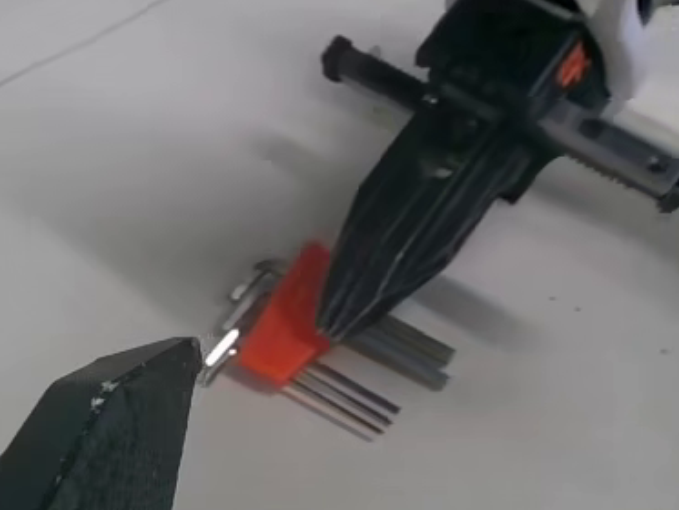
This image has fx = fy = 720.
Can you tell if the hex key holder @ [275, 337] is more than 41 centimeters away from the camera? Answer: no
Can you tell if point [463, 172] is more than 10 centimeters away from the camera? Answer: yes
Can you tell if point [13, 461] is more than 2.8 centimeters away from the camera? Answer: yes
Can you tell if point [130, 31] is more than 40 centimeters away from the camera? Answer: no
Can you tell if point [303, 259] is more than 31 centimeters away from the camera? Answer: no
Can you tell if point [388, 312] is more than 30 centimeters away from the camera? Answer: no
